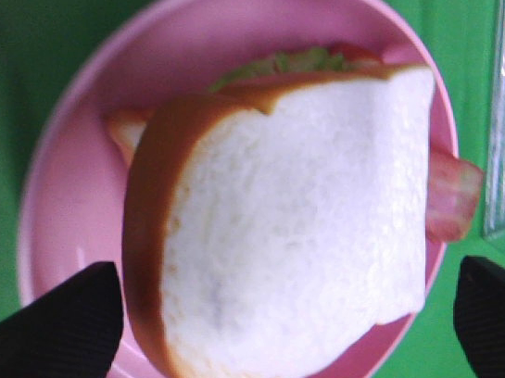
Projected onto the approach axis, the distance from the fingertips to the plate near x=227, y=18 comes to 7.8cm.
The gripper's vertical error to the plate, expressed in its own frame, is 6.5cm up.
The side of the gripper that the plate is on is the left.
